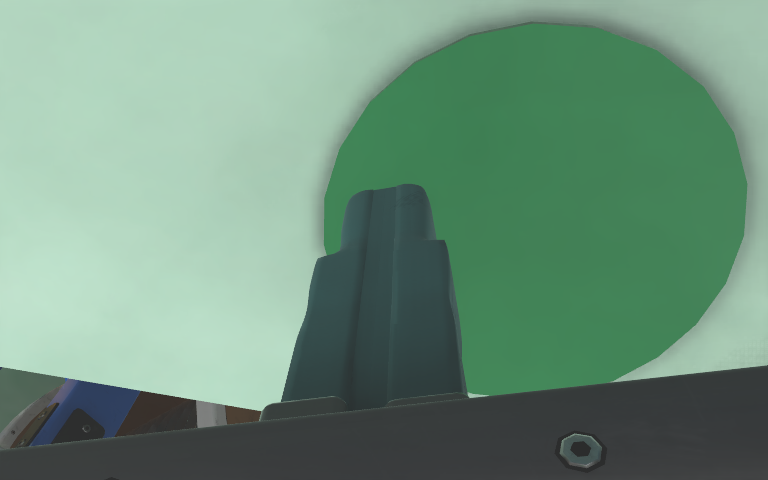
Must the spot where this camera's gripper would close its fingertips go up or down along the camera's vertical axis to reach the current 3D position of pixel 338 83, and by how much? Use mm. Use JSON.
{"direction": "up", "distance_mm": 58}

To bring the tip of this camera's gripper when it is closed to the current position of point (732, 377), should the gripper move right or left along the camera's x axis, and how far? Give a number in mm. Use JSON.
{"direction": "right", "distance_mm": 34}

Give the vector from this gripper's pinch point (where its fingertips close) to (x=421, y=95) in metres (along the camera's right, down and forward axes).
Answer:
(0.012, -0.052, 0.078)

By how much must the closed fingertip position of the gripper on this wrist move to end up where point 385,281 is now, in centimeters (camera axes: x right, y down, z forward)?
(-0.2, 1.3, -4.1)

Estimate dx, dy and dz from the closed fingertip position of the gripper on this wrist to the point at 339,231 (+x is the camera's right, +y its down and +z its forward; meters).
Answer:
(-0.022, 0.001, 0.109)

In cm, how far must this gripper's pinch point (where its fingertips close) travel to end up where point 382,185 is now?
9.9

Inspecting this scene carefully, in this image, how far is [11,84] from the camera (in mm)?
241

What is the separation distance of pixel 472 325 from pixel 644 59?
134mm

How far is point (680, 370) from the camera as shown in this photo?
0.30 metres

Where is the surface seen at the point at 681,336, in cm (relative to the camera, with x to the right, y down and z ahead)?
(13.6, 4.4, 26.9)

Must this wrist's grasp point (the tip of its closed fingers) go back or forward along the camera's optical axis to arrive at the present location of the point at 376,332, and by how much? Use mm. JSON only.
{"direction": "back", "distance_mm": 53}

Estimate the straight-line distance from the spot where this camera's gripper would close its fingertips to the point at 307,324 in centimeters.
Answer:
5.5

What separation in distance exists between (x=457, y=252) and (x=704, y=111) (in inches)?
4.36

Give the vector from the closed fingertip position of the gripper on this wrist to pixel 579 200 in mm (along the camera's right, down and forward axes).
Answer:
(79, -11, 92)

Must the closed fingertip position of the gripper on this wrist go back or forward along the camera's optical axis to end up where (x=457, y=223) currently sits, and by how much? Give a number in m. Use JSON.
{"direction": "forward", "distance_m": 0.102}

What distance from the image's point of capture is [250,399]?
31.8cm

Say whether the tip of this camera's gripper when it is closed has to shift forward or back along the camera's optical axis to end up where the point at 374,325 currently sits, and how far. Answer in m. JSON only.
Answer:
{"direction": "back", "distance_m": 0.052}

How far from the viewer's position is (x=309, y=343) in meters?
0.10

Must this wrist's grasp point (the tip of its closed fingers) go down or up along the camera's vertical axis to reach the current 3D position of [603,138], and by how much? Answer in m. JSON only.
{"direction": "up", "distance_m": 0.035}

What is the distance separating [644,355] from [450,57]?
16.6 centimetres
